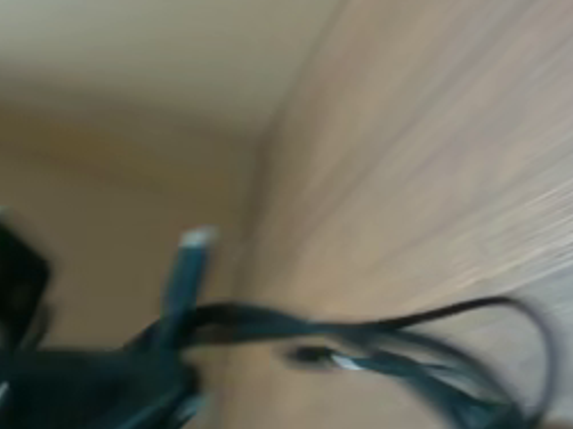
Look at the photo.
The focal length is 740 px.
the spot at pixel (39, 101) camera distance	1040mm
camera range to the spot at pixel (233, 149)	1090mm
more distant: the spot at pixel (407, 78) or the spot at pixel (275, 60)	the spot at pixel (275, 60)
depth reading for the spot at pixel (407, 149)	523mm
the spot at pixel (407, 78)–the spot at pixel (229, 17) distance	342mm
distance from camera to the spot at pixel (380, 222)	541mm
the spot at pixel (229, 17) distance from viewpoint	835mm
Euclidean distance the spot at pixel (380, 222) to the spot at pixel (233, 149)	577mm
